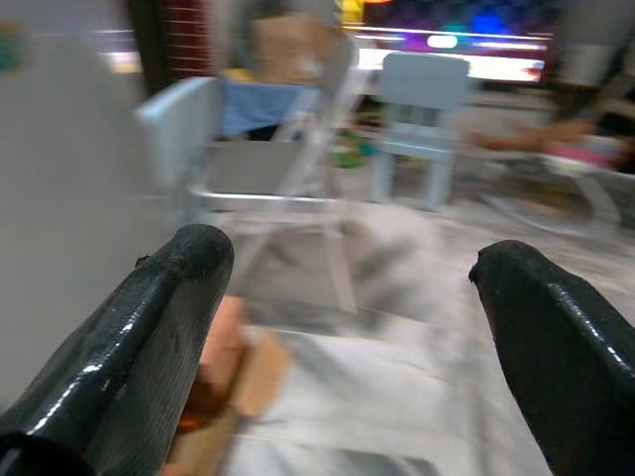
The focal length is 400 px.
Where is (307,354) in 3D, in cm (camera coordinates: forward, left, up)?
(104.9, 2.7, -31.4)

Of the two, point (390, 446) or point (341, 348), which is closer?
point (390, 446)

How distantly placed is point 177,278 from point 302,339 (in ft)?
3.46

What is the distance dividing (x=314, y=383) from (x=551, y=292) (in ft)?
3.19

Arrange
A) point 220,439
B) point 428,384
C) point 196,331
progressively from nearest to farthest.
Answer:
point 196,331 → point 220,439 → point 428,384

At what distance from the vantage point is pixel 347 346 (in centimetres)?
107.0

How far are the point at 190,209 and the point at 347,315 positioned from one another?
1.737ft

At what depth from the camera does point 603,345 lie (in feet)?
0.20

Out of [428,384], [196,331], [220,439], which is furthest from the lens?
[428,384]

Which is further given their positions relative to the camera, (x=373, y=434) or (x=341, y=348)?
(x=341, y=348)

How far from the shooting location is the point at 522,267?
84 mm

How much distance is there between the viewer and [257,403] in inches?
35.33

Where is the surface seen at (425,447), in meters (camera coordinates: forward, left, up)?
(0.857, -0.231, -0.457)

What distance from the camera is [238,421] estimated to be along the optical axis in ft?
2.94

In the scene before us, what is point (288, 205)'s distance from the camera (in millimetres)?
965

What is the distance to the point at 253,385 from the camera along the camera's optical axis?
0.91 m

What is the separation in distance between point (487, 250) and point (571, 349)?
39 mm

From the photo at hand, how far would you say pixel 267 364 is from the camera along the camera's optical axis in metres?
0.97

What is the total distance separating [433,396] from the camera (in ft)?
3.12

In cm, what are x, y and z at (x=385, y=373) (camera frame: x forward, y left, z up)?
(100.0, -17.0, -34.7)

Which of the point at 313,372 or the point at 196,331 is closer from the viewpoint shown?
the point at 196,331

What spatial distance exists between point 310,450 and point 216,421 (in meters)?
0.21

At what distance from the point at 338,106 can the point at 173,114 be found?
36.1 centimetres
